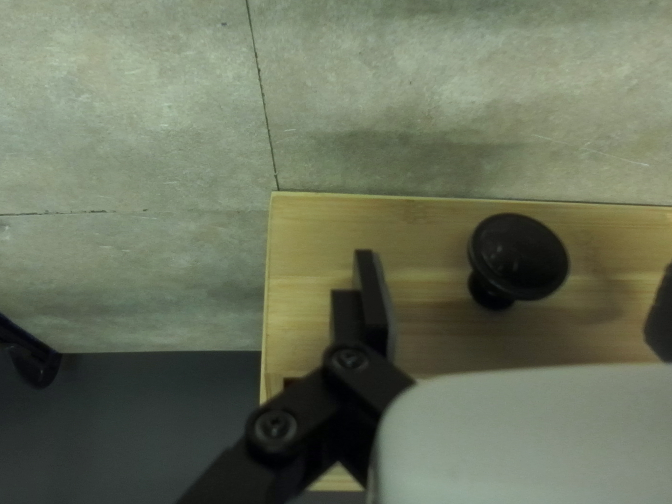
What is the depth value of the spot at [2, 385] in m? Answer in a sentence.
It's 0.606 metres away.

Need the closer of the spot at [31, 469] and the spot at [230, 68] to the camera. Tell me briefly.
Looks like the spot at [230, 68].

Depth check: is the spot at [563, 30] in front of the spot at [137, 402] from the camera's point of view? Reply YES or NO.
YES

